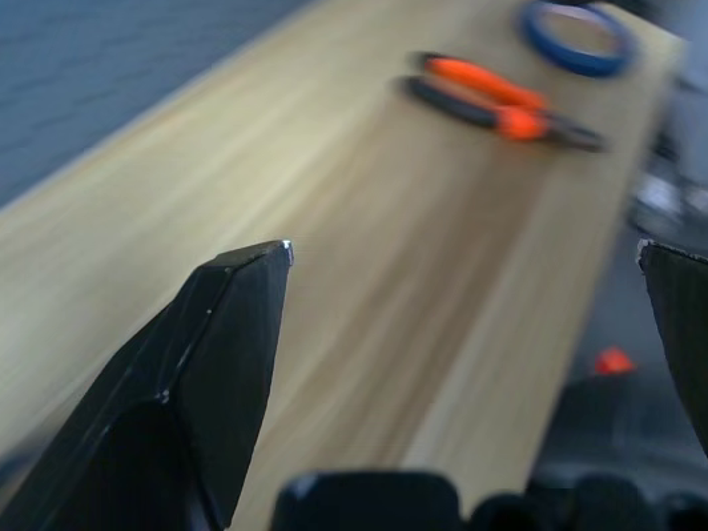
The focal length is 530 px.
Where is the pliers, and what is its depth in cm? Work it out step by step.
Location: (461, 88)
Endpoints: (422, 72), (603, 149)
Size in pixels = √((603 - 422)² + (149 - 72)²) = 197 px
True size ≈ 14.9 cm
Depth = focal length · true size / size in pixels = 530 · 14.9 / 197 = 40.1 cm
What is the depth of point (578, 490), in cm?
5.0
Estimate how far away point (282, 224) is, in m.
0.29
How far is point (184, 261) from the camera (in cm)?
26.9
